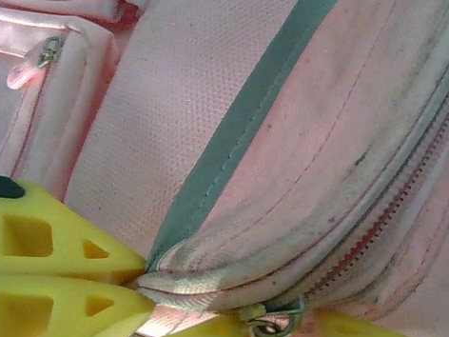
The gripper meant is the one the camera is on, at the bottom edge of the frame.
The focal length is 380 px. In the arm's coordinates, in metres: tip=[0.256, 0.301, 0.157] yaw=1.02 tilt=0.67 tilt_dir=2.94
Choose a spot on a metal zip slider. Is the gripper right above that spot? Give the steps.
Metal zip slider: at (269, 325)
Where the gripper would land: (284, 328)
Error right in the image ≈ -0.001 m
Error up in the image ≈ 0.002 m
Image right, in the arm's axes = (cos(yaw), sin(yaw)) = (cos(1.02), sin(1.02)) = (0.523, 0.852)
Image up, in the arm's axes = (-sin(yaw), cos(yaw)) = (-0.852, 0.523)
Move = error right * image right + error up * image up = -0.001 * (0.523, 0.852) + 0.002 * (-0.852, 0.523) = (-0.002, 0.000) m
Target = tip + move = (0.256, 0.301) + (-0.002, 0.000) = (0.254, 0.301) m
Distance to move = sqrt((-0.002)^2 + 0.000^2) = 0.002 m
Lined up (within 0.02 m)? 0.002 < 0.02, so yes
